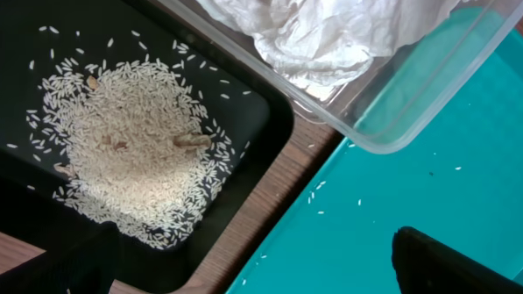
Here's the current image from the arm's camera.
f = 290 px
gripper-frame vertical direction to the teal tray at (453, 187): down
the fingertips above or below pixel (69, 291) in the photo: above
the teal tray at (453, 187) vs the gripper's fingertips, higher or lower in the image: higher
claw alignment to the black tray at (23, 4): 16.3 cm to the left and 6.9 cm up
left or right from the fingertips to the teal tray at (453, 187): right
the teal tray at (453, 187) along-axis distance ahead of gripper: 16.3 cm
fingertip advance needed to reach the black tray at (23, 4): 14.5 cm
